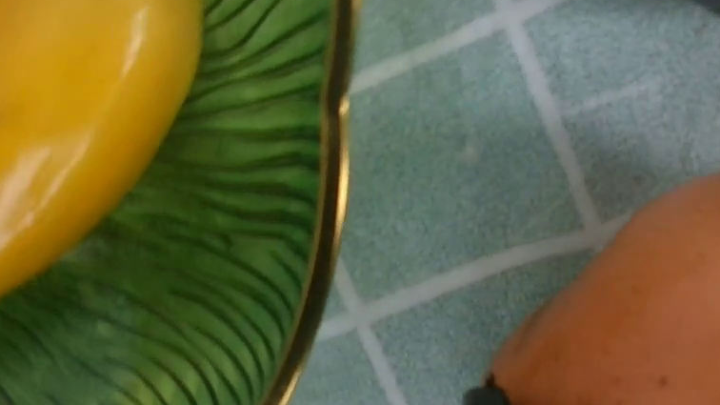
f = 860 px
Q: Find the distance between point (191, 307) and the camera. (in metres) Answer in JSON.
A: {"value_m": 0.145}
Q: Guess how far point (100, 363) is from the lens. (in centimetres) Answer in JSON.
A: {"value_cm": 15.1}
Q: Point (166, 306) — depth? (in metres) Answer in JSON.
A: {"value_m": 0.146}
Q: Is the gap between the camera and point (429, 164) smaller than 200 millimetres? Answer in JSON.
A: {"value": true}
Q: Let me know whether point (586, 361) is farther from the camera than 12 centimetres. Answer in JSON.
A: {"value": false}
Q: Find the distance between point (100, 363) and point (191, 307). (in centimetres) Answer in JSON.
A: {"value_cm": 2.1}
